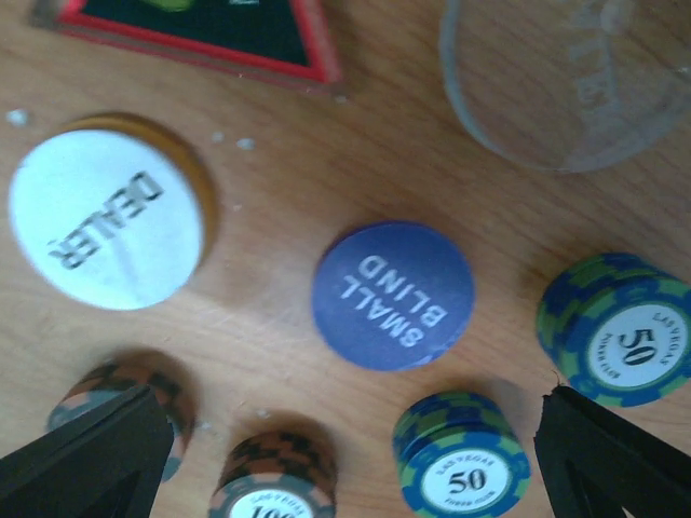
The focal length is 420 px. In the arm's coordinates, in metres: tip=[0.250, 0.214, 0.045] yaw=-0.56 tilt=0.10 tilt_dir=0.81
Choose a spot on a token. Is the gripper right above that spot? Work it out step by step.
Token: at (394, 290)
Where the gripper would land: (349, 337)
Gap right in the image ≈ 0.013 m
Gap up in the image ≈ 0.015 m
Image right, in the arm's axes = (cos(yaw), sin(yaw)) = (cos(-0.56), sin(-0.56)) = (0.847, -0.531)
Image up, in the arm's axes = (-sin(yaw), cos(yaw)) = (0.531, 0.847)
Move = gap right * image right + gap up * image up = 0.013 * (0.847, -0.531) + 0.015 * (0.531, 0.847) = (0.019, 0.006) m
Goal = tip + move = (0.250, 0.214) + (0.019, 0.006) = (0.269, 0.220) m
Length of the move = sqrt(0.019^2 + 0.006^2) = 0.01992 m
Lined up (within 0.02 m)? 0.01992 < 0.02, so yes
